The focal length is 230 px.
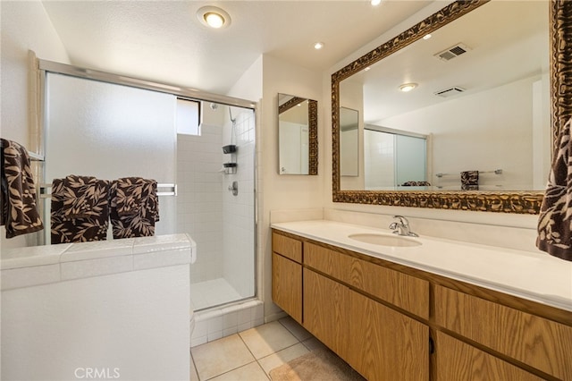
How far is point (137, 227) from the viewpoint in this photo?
1.13 m

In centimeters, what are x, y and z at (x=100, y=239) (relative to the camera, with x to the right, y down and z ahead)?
(-87, 23, 107)

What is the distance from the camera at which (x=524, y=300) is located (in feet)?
2.19

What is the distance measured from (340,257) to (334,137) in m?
1.19

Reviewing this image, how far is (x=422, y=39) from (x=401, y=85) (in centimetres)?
28

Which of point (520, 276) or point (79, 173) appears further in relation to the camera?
point (79, 173)

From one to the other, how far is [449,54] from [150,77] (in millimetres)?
2518

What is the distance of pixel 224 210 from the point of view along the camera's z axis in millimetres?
2766

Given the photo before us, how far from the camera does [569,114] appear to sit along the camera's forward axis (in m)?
0.95

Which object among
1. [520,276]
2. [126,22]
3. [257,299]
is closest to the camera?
[520,276]

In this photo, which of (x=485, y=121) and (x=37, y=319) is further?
(x=485, y=121)

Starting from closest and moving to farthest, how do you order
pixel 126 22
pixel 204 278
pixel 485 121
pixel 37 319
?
pixel 37 319, pixel 485 121, pixel 126 22, pixel 204 278

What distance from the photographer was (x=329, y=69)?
2170mm

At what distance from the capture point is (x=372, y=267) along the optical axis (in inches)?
43.5

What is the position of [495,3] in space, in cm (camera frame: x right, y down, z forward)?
(106, -95, 115)

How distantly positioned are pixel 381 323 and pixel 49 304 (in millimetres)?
1208

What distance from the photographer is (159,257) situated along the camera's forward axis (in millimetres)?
716

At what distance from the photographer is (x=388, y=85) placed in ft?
5.59

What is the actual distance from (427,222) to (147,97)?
219 centimetres

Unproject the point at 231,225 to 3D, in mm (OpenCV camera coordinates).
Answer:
(-627, 403, 2607)

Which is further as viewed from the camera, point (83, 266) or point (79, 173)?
point (79, 173)

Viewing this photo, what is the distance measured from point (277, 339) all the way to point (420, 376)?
109 centimetres

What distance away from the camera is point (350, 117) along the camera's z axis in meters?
1.98
